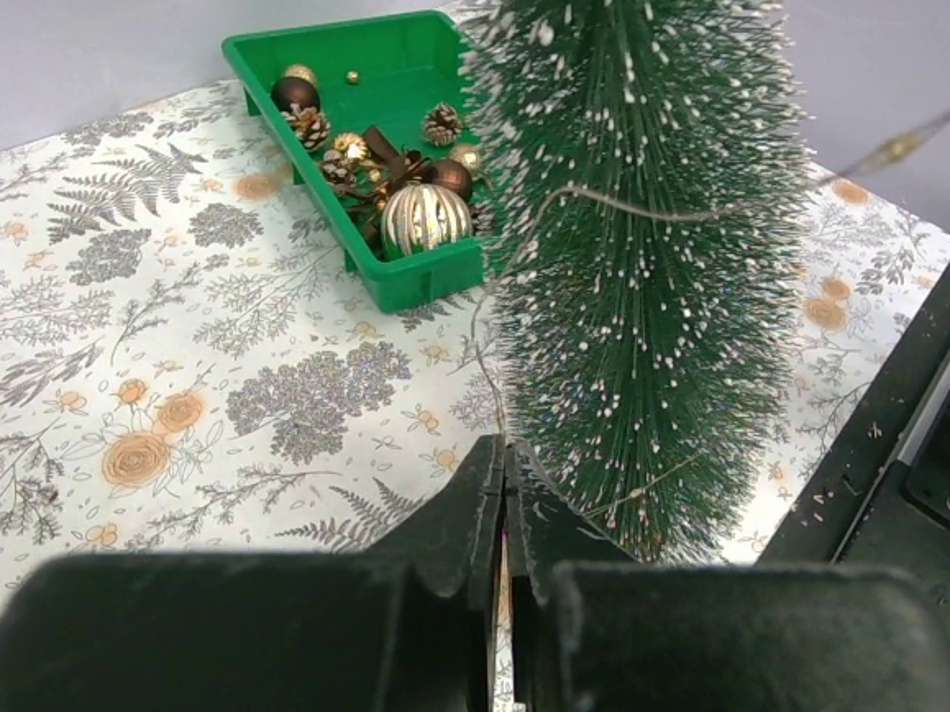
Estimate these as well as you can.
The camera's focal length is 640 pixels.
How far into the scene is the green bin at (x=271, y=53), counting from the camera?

65.1 centimeters

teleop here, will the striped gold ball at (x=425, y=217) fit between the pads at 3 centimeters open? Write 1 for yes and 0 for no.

0

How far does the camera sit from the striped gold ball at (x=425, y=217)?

48.5 centimeters

